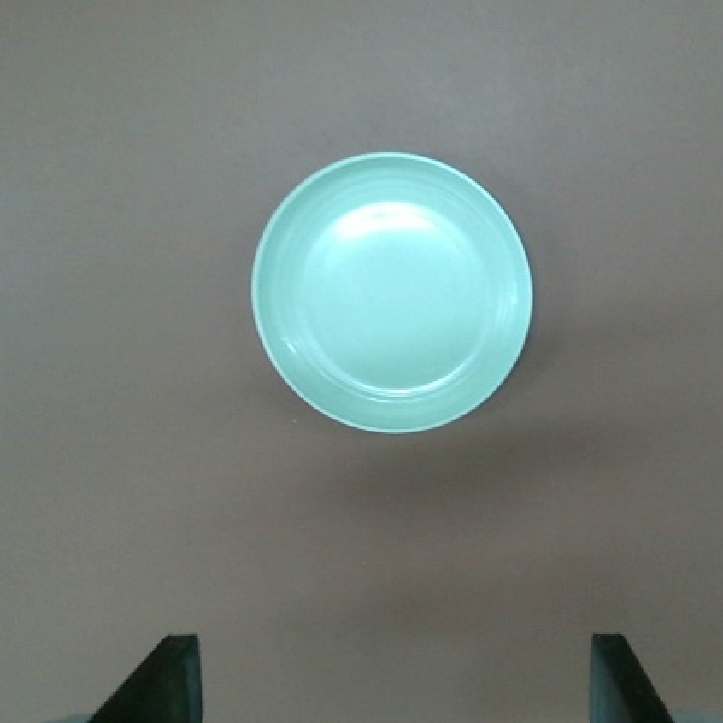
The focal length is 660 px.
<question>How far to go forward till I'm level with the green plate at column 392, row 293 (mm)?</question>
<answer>327 millimetres</answer>
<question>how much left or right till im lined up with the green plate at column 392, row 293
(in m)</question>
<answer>Left: 0.024 metres</answer>
